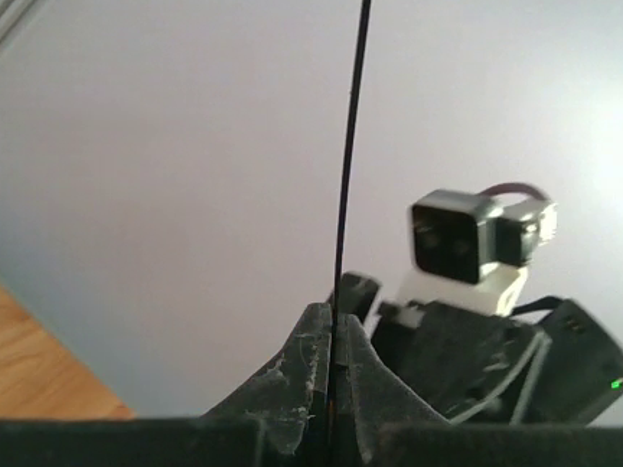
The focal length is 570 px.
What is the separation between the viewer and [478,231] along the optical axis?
0.272 m

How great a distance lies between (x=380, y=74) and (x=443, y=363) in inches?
21.02

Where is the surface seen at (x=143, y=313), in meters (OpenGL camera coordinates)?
(-0.235, -0.112, -0.794)

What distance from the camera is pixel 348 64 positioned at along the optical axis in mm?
720

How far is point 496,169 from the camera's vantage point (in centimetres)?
72.1

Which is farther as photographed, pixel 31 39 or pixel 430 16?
pixel 31 39

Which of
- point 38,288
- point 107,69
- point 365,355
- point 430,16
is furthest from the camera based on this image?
point 38,288

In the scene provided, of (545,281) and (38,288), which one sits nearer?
(545,281)

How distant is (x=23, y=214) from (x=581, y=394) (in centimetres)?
74.2

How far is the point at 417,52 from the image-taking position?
2.323ft

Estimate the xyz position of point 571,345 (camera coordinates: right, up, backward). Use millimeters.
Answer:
(146, -62, -306)

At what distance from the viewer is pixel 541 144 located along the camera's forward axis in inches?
28.00

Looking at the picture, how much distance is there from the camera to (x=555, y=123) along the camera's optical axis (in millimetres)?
706

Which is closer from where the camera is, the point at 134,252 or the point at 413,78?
the point at 413,78

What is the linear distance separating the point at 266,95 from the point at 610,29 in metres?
0.436

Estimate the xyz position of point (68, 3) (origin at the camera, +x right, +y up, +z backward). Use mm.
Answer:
(-312, 296, -741)

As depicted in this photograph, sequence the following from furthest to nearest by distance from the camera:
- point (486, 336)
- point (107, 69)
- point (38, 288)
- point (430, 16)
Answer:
point (38, 288) > point (107, 69) > point (430, 16) > point (486, 336)

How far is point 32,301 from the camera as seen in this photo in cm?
80.6

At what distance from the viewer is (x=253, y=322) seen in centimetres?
78.2

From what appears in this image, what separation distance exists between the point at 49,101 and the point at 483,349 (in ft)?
2.309

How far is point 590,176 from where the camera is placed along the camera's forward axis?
711 millimetres

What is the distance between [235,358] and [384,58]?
45.0cm

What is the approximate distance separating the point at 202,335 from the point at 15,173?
0.337 metres
